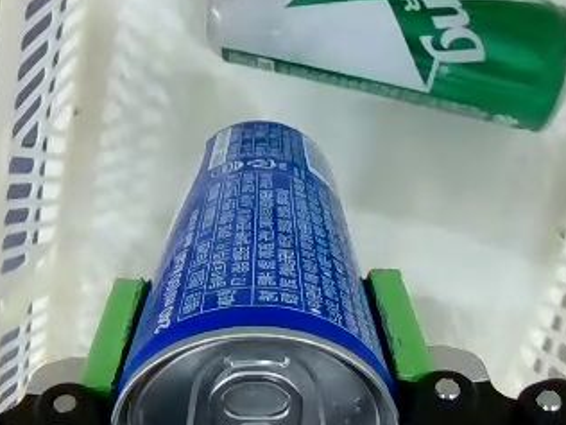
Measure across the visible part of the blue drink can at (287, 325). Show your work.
Actual size: about 4.4 cm
Opposite edges: (137, 325), (375, 325)
Apparent size = 375 - 137 = 238 px
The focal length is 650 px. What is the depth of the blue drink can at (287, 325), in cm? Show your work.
Distance = focal length * actual size / apparent size = 650 * 4.4 / 238 = 12.0 cm
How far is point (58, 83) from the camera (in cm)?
26.8
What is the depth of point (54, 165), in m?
0.29
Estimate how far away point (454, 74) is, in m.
0.22
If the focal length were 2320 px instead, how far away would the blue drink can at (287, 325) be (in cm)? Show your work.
Distance = focal length * actual size / apparent size = 2320 * 4.4 / 238 = 42.9 cm
